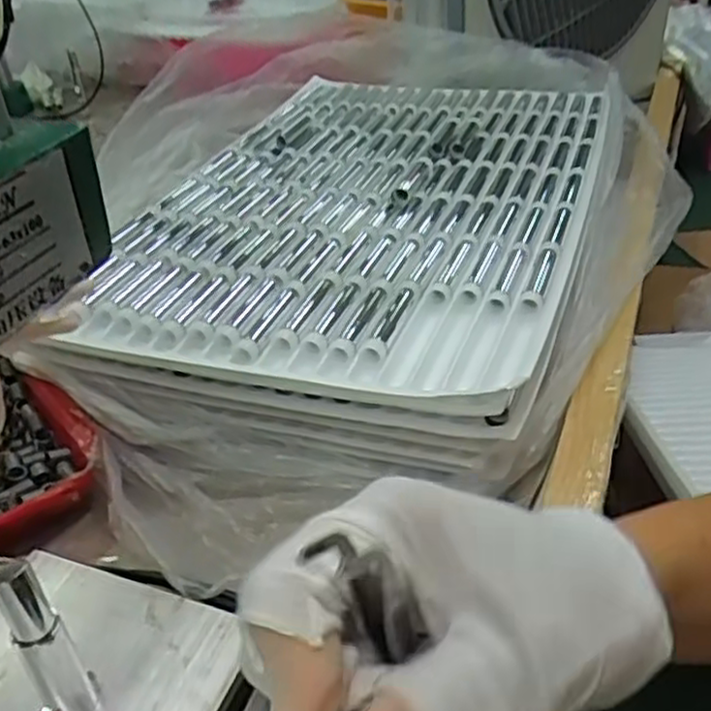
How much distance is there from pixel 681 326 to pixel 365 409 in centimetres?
82.0

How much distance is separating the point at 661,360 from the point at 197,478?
0.65 meters

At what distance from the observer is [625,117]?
28.07 inches

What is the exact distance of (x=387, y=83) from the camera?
2.649ft

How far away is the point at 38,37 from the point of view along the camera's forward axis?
1163 mm

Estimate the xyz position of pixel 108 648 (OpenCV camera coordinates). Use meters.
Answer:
(-0.100, 0.118, 0.298)

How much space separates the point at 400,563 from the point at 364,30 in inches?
30.48

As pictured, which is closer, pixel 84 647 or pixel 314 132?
pixel 84 647

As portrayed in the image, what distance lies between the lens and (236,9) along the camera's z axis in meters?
1.14

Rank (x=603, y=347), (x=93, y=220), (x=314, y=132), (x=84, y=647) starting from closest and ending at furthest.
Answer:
(x=93, y=220), (x=84, y=647), (x=603, y=347), (x=314, y=132)

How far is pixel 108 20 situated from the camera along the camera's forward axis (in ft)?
3.78

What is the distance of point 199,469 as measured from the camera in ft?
1.43

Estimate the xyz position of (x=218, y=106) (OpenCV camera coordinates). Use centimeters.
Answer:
(-16.0, -29.1, 85.8)

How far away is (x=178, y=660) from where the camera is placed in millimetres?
293

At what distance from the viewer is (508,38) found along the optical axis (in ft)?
2.48

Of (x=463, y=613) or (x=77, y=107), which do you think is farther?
(x=77, y=107)

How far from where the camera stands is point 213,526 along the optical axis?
394 millimetres

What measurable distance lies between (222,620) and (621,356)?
0.31 m

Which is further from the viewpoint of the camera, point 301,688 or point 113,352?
point 113,352

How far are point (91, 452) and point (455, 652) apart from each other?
0.31 metres

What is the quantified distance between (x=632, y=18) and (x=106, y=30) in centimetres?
78.3

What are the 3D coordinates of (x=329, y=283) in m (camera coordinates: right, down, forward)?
(-0.016, -0.044, 0.448)

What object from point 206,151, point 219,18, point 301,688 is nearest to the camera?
point 301,688
